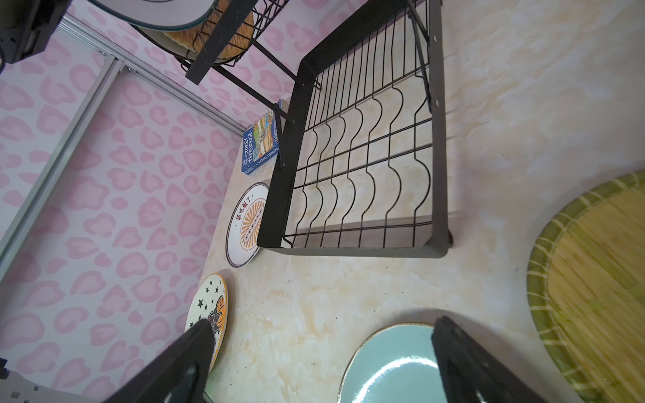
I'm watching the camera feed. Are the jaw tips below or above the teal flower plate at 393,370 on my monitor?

In the image, the jaw tips are above the teal flower plate at 393,370.

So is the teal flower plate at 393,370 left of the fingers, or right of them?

Right, that's it.

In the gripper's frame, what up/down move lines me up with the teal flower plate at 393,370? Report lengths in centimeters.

Shift 16.2 cm down.

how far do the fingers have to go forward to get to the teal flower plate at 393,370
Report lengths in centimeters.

Estimated 7.3 cm.

